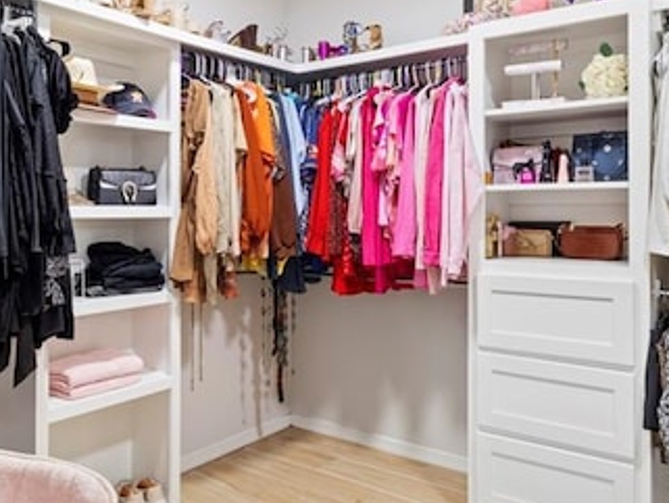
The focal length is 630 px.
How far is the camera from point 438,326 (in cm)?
318

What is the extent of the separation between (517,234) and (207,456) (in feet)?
5.98

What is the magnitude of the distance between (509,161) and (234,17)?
1.69 meters

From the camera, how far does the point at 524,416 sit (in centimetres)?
241

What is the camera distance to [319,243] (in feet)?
9.30

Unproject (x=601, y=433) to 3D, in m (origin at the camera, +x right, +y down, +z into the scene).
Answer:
(0.92, 0.62, 2.28)

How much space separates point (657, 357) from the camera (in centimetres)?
217

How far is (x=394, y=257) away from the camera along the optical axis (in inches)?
105

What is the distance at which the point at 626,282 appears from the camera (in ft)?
7.21

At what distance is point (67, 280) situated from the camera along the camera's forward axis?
6.86ft

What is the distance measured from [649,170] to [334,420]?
6.93 feet

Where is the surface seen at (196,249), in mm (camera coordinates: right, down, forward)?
(-563, -13, 2568)

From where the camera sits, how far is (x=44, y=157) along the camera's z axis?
1904mm

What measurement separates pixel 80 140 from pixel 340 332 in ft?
5.61

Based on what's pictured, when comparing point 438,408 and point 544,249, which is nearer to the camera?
point 544,249

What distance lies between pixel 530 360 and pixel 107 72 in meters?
2.03

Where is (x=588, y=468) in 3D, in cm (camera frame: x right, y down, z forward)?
(88, 75, 230)

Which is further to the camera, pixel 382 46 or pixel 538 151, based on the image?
pixel 382 46

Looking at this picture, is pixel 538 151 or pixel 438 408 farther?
pixel 438 408

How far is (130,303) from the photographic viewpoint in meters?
2.41

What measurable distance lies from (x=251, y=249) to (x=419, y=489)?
51.1 inches

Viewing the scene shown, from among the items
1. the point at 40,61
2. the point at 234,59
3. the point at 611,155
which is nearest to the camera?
the point at 40,61

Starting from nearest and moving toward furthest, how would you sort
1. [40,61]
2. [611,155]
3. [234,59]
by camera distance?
[40,61]
[611,155]
[234,59]
